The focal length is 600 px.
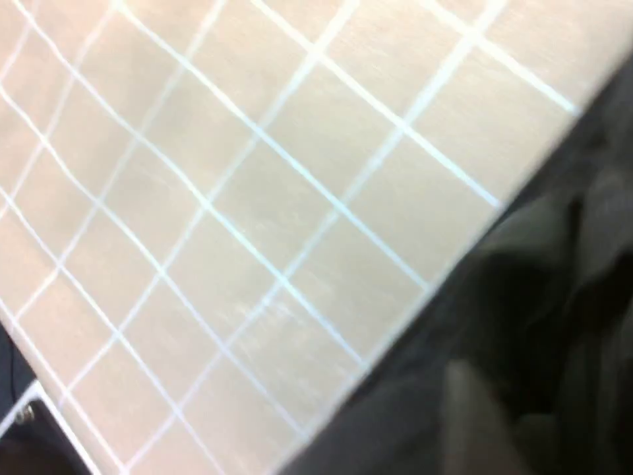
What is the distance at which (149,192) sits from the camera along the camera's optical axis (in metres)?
0.276

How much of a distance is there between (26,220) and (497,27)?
0.240 metres

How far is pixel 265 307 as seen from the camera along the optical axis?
249mm

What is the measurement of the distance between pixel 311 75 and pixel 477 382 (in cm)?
17.4

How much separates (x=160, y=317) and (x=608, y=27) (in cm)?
21.1

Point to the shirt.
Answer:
(623, 263)

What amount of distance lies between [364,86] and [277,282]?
8.6 cm

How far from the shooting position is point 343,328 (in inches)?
9.24

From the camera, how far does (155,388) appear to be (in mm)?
271

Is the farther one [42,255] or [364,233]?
[42,255]

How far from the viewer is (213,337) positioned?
0.259 m

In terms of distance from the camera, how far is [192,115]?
10.53 inches

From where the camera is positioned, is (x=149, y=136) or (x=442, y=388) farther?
(x=149, y=136)

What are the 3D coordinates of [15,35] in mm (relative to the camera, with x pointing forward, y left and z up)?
(316, 155, 104)

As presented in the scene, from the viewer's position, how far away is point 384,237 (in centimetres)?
22.9

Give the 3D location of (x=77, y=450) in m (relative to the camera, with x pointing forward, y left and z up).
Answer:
(0.290, 0.115, -0.103)

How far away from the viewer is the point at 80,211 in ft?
0.962
